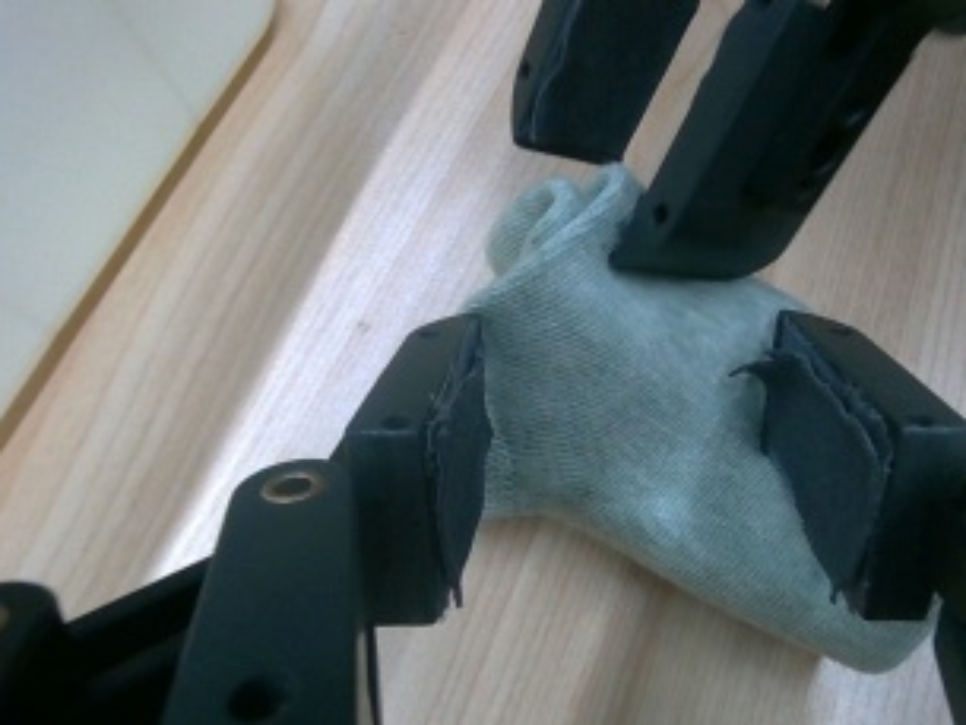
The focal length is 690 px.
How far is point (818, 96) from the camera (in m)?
0.086
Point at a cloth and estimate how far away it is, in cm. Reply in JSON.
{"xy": [622, 454], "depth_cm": 10.0}
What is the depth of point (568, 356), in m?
0.100
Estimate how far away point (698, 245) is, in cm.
10.3
